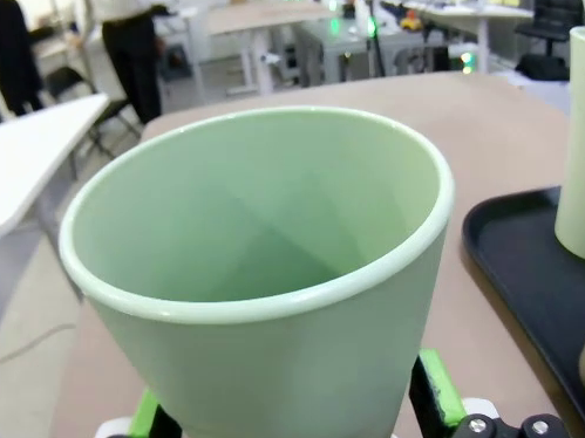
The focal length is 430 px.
Check which of the surface at (464,316) and the surface at (34,302) is farther from the camera.
the surface at (34,302)
Need to know the nearer one: the surface at (287,185) or the surface at (61,77).
the surface at (287,185)
how far apart the surface at (61,77) and the surface at (45,246)
I need it in centimeters.
109.4 cm
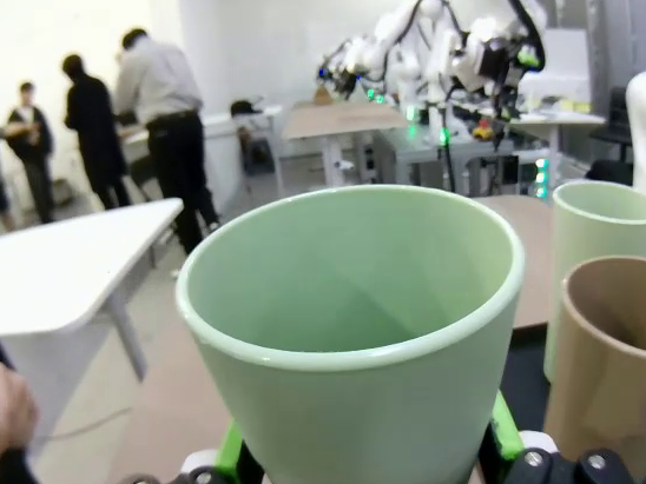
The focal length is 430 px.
Check which of the surface at (300,101) and the surface at (178,330) is farther from the camera.
the surface at (300,101)
Need to know the nearer one: the surface at (434,226) or the surface at (369,13).
the surface at (434,226)
how far apart the surface at (300,101) and the surface at (369,13)
I need it in centimeters.
121.9 cm
